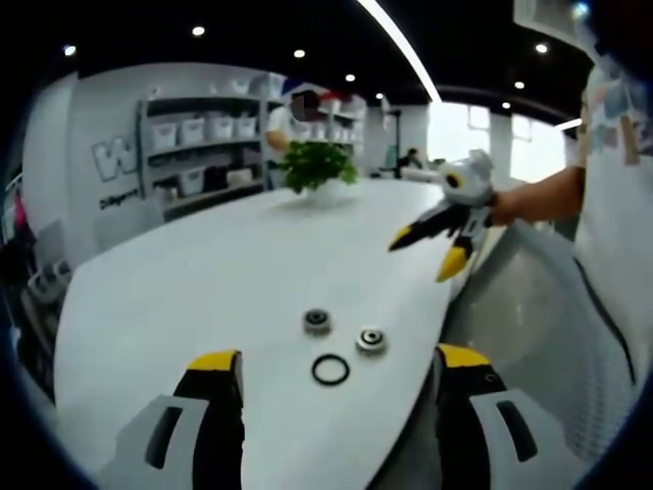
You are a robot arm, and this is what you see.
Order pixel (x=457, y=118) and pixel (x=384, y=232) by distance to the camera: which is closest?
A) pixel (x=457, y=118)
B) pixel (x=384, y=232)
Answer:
B)
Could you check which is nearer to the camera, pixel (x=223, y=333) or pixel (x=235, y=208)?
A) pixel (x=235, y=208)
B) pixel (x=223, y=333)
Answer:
B)
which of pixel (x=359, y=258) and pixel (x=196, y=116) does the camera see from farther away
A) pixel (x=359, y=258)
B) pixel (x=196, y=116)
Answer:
B)
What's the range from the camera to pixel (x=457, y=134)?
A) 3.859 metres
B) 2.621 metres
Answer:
A)
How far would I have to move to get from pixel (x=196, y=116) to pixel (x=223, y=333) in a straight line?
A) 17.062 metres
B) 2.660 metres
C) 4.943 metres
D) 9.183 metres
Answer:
B)
